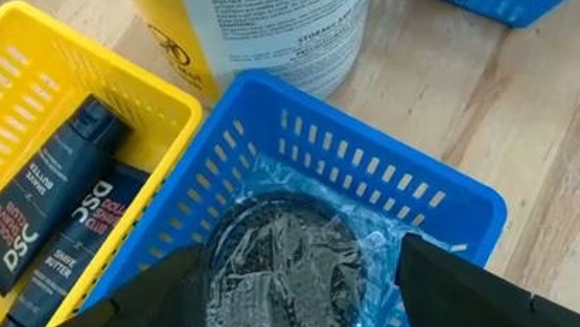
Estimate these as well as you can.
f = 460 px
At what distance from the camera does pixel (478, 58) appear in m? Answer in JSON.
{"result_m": 0.246}
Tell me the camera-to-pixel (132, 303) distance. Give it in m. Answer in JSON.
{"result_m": 0.070}
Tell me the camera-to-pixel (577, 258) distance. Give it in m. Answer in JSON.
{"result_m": 0.214}
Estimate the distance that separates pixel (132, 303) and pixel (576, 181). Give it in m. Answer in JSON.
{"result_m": 0.223}
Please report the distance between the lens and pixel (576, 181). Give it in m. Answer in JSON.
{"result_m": 0.225}
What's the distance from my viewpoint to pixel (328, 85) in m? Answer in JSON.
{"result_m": 0.224}
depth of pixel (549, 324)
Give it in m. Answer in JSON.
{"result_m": 0.067}
